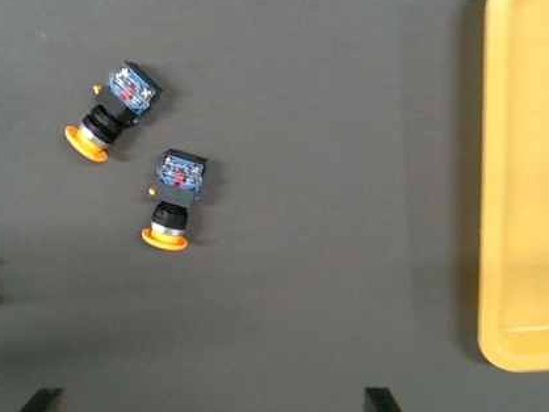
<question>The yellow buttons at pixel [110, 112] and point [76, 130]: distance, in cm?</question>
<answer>Roughly 3.7 centimeters.</answer>
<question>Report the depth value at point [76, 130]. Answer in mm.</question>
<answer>Point [76, 130] sits about 402 millimeters away.</answer>
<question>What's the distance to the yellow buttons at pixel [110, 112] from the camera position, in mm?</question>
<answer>The camera is 389 millimeters from the yellow buttons at pixel [110, 112].</answer>
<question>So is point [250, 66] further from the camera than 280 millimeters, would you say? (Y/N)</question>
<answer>Y.</answer>
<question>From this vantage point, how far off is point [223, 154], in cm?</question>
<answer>Depth: 42.8 centimeters.</answer>
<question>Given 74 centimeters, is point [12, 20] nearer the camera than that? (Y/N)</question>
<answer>Y.</answer>
